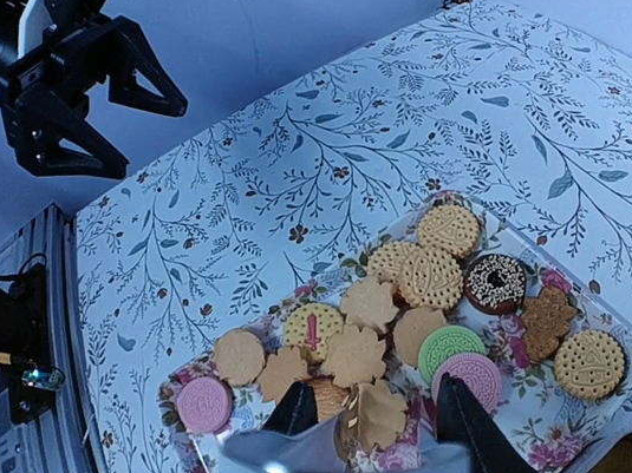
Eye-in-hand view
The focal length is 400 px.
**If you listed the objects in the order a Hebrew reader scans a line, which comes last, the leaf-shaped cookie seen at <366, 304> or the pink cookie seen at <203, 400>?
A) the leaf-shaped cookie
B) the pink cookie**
B)

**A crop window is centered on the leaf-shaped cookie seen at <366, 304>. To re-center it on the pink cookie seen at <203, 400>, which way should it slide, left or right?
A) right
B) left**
B)

